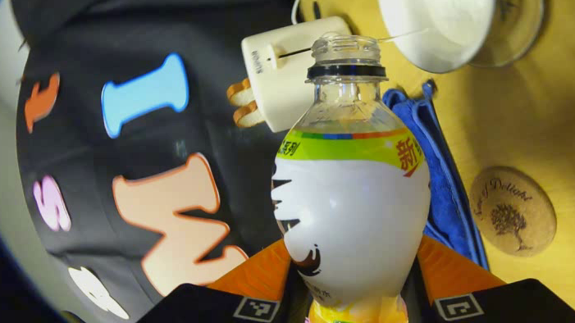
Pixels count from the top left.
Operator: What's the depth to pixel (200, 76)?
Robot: Roughly 680 mm from the viewpoint.
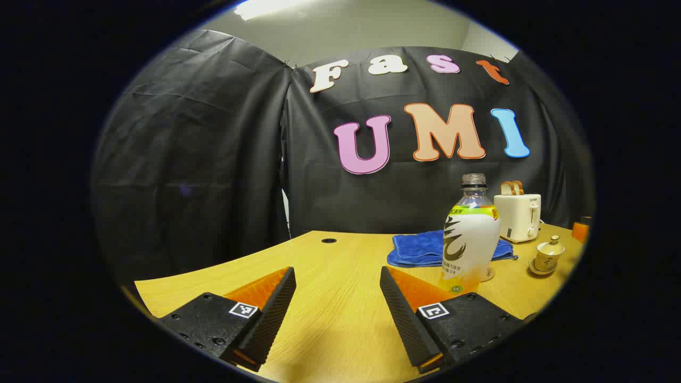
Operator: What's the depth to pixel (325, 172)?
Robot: Roughly 903 mm from the viewpoint.
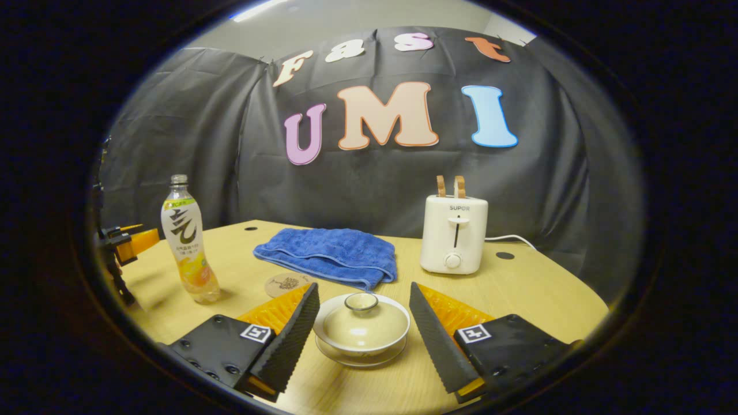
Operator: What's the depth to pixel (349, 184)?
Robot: Roughly 759 mm from the viewpoint.
